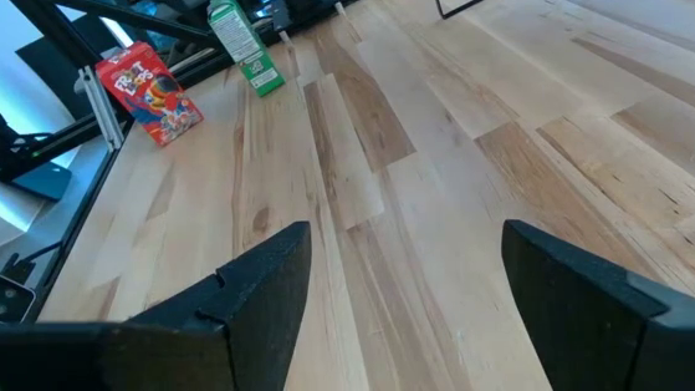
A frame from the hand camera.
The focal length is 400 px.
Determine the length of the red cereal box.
About 126 mm
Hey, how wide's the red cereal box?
About 71 mm
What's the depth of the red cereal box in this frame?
About 524 mm
